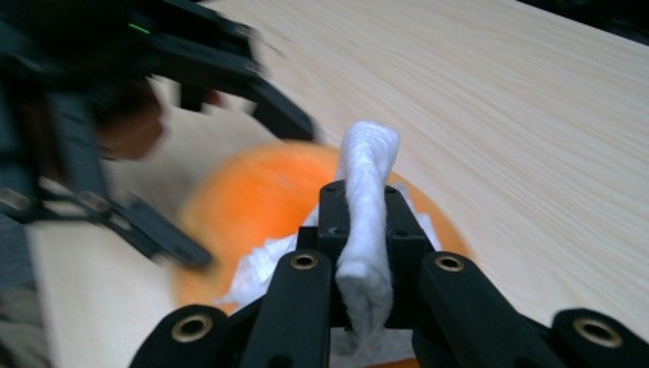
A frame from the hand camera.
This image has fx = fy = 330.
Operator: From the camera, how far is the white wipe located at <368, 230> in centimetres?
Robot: I'd say 7.5 cm.
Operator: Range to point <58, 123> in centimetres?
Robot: The camera is 12.1 cm from point <58, 123>.
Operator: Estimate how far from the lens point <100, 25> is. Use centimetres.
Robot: The camera is 13.7 cm from point <100, 25>.
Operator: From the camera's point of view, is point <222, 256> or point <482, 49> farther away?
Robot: It's point <482, 49>.
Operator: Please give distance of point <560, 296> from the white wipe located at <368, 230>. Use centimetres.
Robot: It comes to 17.9 cm.
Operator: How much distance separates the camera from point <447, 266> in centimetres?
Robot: It's 6.7 cm away.
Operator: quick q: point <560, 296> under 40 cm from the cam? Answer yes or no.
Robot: Yes
